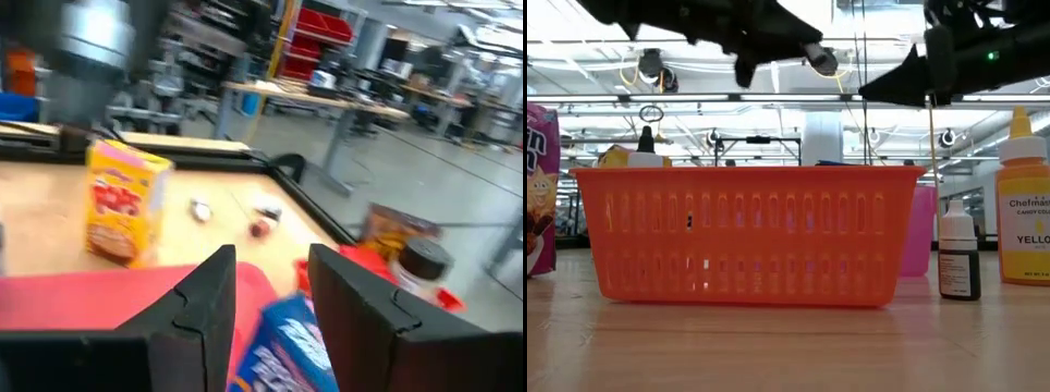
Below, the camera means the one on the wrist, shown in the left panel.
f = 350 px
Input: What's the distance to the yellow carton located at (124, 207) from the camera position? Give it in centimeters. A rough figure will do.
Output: Close to 35 centimeters.
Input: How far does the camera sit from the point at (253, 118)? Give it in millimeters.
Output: Depth: 4443 millimeters.
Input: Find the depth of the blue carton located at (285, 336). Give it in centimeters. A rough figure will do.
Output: The depth is 18 centimeters.
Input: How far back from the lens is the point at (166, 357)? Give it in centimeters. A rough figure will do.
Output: Around 4 centimeters.
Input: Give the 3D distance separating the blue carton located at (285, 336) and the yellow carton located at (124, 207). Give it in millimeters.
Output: The distance is about 231 millimeters.
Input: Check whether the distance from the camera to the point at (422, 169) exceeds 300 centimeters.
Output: yes
